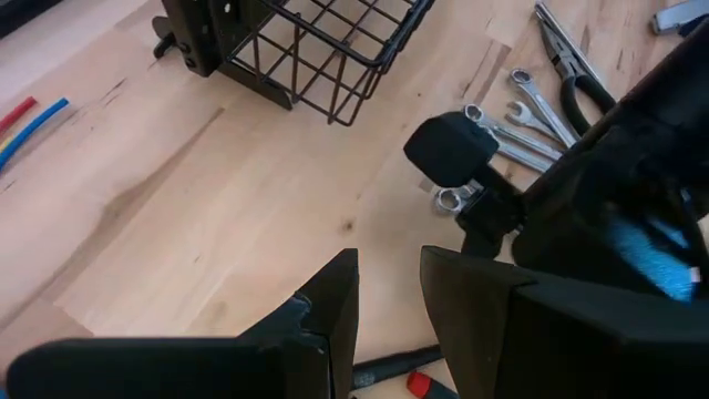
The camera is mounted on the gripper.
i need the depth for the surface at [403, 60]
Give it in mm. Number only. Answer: 338
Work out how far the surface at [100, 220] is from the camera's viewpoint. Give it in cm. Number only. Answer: 24.1
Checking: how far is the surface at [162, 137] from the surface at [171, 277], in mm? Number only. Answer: 109
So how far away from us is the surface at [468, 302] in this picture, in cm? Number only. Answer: 7.5
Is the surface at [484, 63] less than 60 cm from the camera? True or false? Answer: True
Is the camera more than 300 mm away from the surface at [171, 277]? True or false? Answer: False
